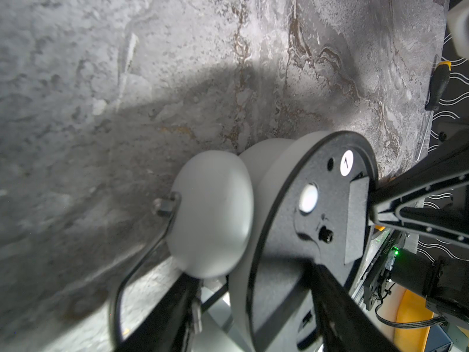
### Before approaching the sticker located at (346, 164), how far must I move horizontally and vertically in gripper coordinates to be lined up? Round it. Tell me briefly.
It's 5 centimeters to the right and 4 centimeters up.

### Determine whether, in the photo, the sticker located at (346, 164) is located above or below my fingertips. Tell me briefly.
The sticker located at (346, 164) appears above the fingertips in the photo.

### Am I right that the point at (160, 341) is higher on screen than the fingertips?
No.

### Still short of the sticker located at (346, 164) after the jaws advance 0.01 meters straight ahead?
yes

